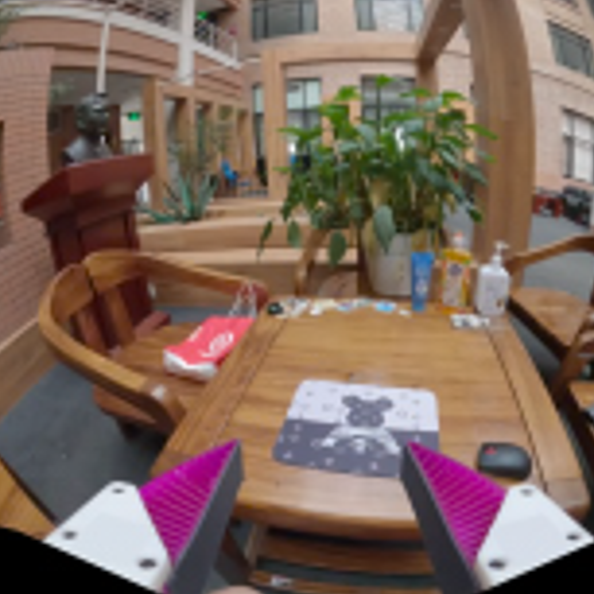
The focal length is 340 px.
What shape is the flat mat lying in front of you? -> Rectangular with rounded corners
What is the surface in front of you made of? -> Brown wood
In the actual world, the spot at (331, 363) is how far from the potted plant at (382, 168)? Roughly is fine. -> 817 millimeters.
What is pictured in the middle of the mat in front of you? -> A cartoon bear
Depth to the spot at pixel (87, 168), please. Roughly is fine. -> 1261 millimeters.
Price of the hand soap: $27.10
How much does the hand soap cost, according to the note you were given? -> The hand soap costs $27.10.
Find the depth of the mouse at (502, 463). Roughly is fine. -> 378 millimeters.
What's the range from the camera to the potted plant at (382, 168)? Roughly is fine. -> 1177 millimeters.
